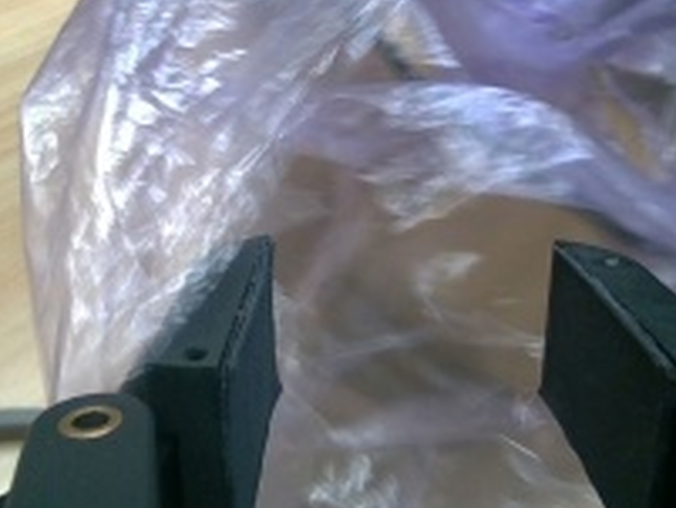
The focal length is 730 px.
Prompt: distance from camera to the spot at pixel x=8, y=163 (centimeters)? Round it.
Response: 39 centimeters

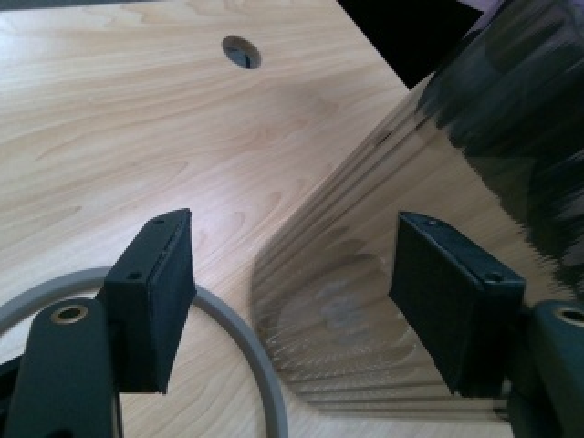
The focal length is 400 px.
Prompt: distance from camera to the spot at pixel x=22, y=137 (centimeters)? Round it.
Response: 27 centimeters

